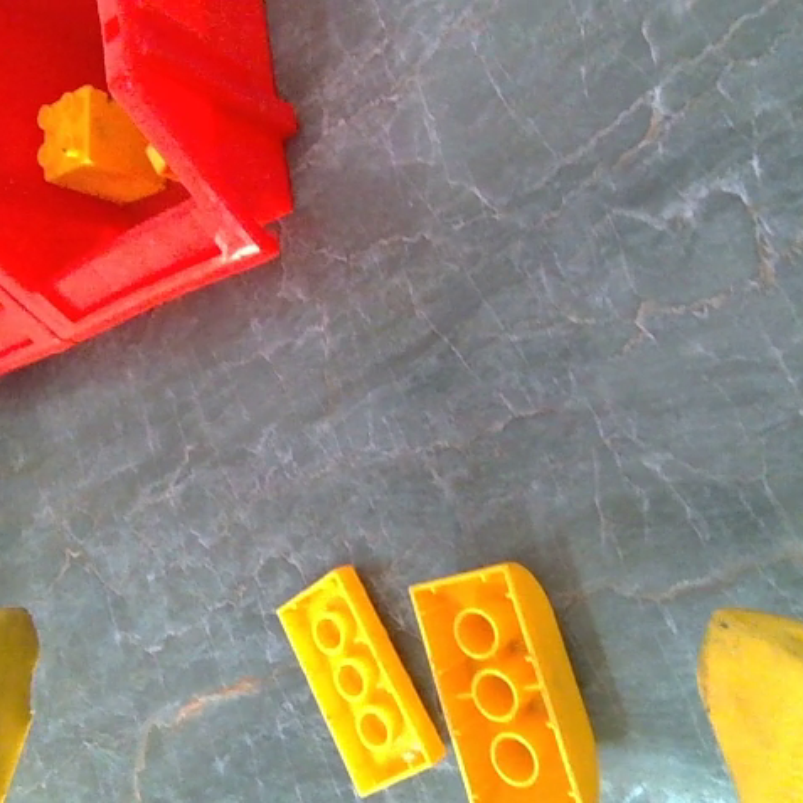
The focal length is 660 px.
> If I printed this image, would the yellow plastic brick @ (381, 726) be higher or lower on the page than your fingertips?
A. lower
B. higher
A. lower
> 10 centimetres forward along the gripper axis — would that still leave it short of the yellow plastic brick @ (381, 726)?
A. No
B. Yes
A. No
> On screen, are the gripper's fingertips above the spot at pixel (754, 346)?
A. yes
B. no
B. no
